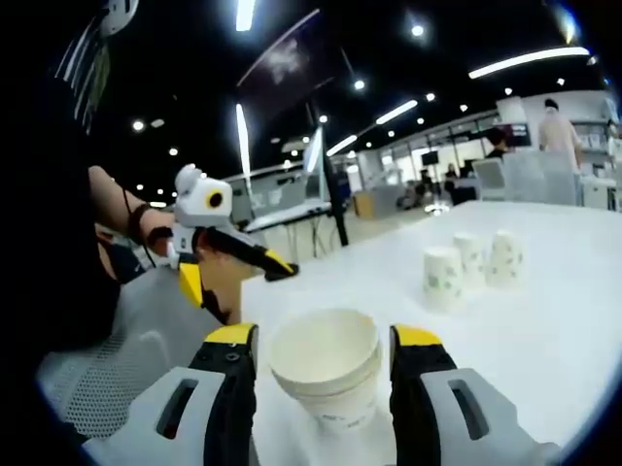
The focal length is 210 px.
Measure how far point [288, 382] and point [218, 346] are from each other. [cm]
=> 4.4 cm
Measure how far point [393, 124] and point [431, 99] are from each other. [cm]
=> 146.1 cm
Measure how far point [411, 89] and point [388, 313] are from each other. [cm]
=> 438.4 cm
